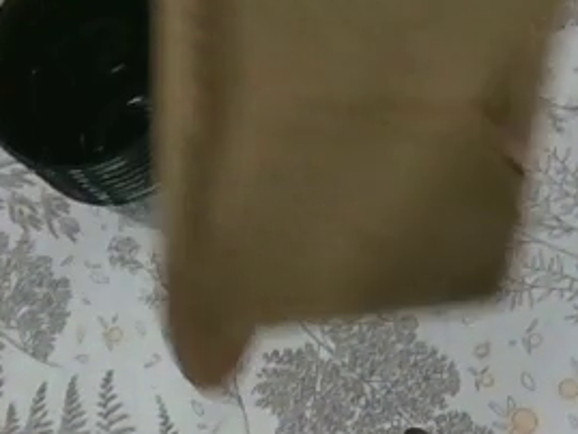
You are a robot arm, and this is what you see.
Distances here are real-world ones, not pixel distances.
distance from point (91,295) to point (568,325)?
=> 23.4 cm
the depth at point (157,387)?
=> 46.5 cm
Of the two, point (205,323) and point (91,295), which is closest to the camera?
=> point (205,323)
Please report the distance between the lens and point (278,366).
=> 46.0 cm
